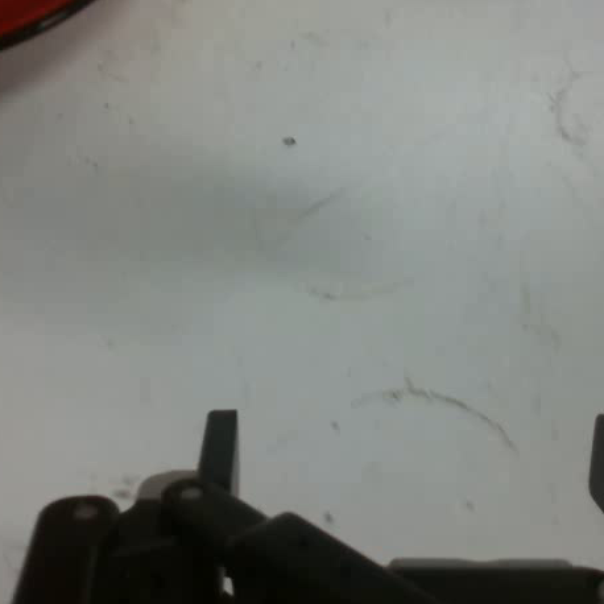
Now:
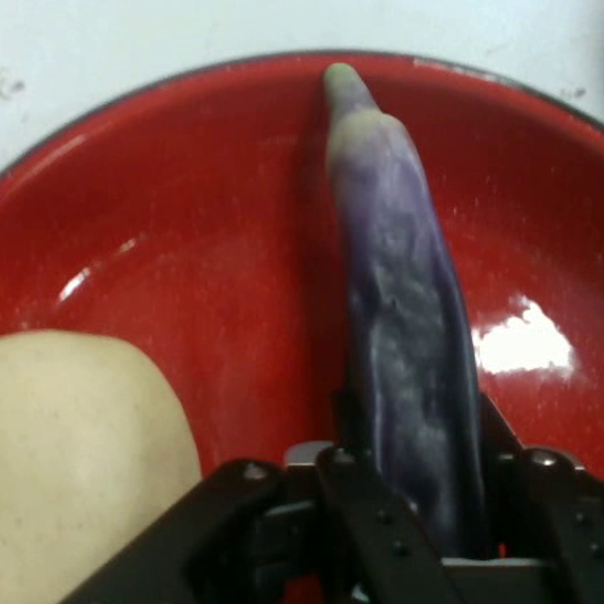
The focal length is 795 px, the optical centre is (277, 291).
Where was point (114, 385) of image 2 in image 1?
out of view
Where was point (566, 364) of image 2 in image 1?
out of view
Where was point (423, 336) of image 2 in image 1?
out of view
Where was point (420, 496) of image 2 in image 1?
out of view
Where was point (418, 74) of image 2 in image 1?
out of view
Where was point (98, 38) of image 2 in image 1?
out of view
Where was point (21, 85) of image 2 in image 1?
out of view
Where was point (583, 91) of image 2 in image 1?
out of view
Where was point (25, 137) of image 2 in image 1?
out of view
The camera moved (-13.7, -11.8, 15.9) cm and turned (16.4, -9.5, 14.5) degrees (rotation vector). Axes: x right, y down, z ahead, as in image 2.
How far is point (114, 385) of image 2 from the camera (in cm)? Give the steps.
Match in image 1: out of view, so can't triangulate
Depth ≈ 19.5 cm
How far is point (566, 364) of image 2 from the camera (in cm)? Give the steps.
Match in image 1: out of view, so can't triangulate
Depth ≈ 22.4 cm
